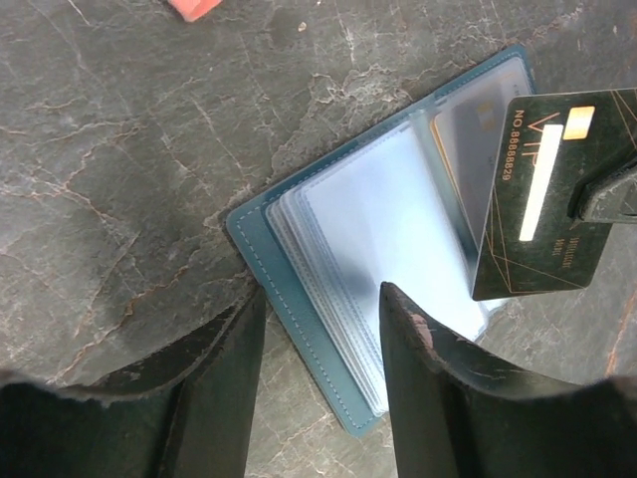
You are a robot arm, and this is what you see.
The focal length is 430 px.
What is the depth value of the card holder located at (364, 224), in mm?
That's 158 mm.
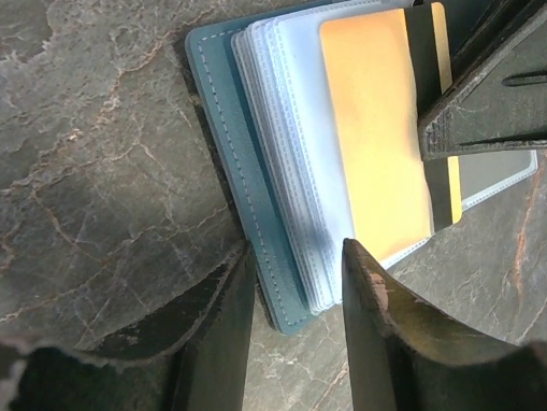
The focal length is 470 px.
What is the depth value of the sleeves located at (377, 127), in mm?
That's 157 mm.
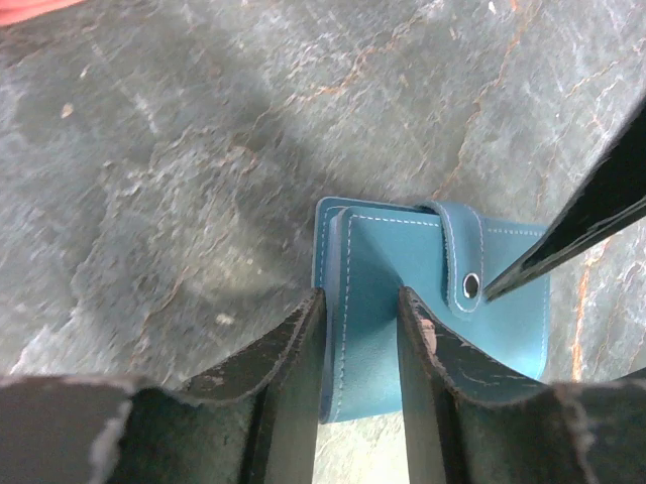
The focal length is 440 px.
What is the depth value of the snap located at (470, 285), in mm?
That's 155 mm.
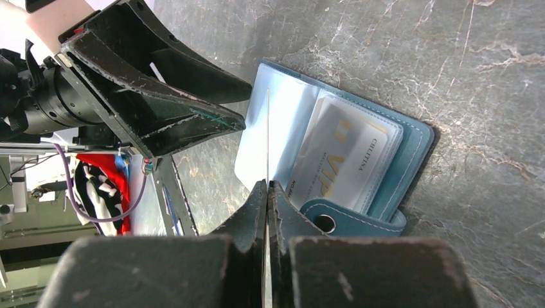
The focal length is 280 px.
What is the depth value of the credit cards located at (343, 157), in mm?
That's 152 mm.
